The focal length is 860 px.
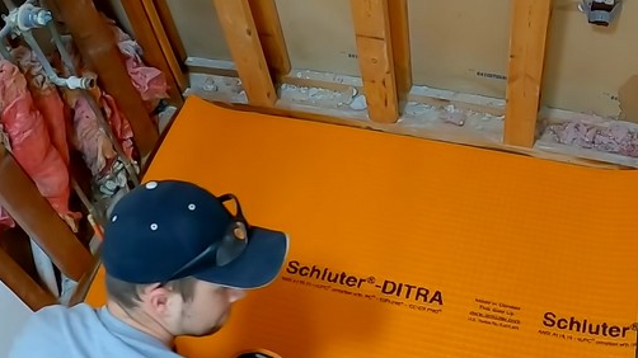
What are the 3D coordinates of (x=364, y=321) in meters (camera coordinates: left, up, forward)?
(-0.10, -0.33, 1.97)

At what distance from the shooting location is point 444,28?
7.14ft

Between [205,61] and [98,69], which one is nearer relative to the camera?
[98,69]

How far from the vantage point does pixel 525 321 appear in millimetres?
1919

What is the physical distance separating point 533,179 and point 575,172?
113 millimetres

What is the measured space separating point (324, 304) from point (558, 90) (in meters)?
0.84

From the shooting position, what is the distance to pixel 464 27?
7.04ft

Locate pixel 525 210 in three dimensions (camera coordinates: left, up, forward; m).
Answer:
(-0.52, -0.08, 2.11)

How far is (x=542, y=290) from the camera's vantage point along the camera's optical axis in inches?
77.2

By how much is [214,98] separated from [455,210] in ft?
2.62

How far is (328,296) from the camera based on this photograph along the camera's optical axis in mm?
2027

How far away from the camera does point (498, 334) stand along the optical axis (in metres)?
1.91

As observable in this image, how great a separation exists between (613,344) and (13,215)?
1334 mm

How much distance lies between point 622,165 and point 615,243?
0.88ft

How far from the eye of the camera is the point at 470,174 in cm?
220

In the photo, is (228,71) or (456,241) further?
(228,71)

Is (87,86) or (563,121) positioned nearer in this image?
(87,86)

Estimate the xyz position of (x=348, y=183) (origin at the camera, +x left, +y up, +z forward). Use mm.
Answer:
(-79, -12, 2227)

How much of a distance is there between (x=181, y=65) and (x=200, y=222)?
54.0 inches

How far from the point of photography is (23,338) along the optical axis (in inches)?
50.3

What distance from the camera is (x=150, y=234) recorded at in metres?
1.21
